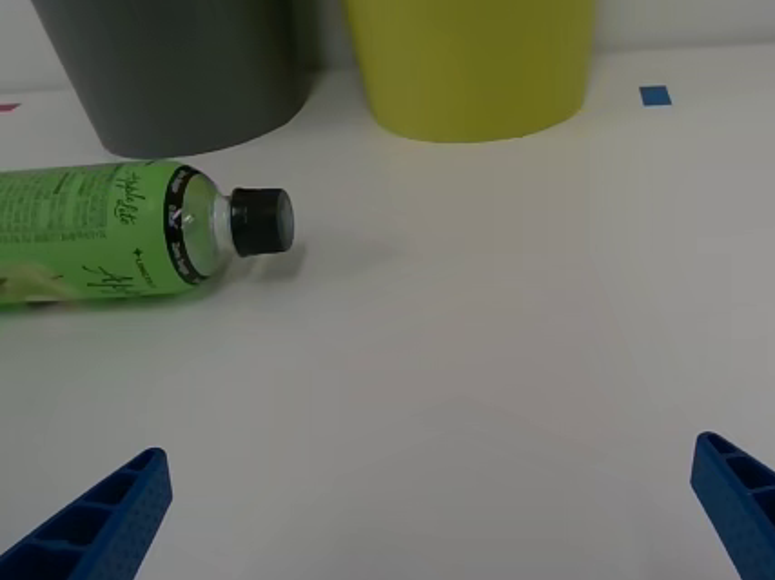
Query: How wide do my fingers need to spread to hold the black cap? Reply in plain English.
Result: Width-wise, the black cap comes in at 2.9 cm.
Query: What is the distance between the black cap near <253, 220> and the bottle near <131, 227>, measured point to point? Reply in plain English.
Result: distance from the black cap near <253, 220> to the bottle near <131, 227> is roughly 5.1 cm
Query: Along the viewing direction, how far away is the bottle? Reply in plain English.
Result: The bottle lies at roughly 30.6 cm from the camera.
